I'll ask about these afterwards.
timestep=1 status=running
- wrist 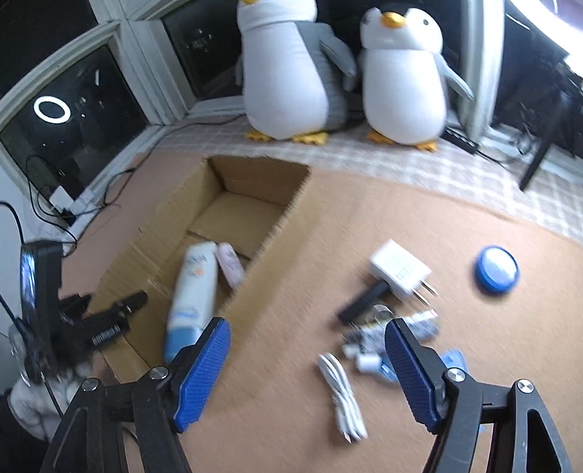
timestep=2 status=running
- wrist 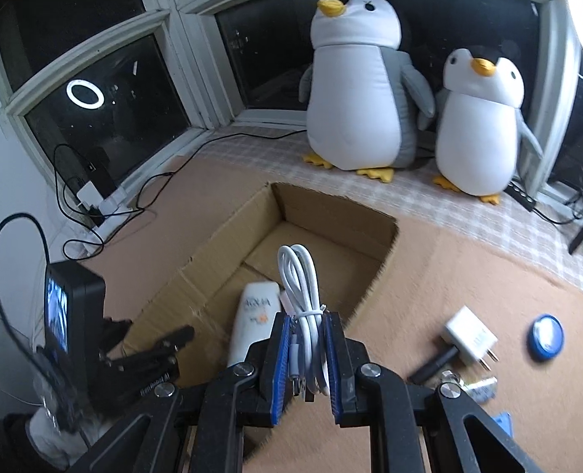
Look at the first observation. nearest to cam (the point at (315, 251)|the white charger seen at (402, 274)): The white charger seen at (402, 274)
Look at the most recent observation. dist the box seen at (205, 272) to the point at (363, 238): 17.4 cm
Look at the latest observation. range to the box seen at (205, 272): 27.1 cm
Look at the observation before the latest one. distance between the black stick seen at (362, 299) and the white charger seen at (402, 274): 4.0 cm
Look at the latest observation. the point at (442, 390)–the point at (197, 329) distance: 25.7 cm
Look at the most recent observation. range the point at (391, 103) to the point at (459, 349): 29.5 cm
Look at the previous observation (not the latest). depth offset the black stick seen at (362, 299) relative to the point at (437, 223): -4.0 cm
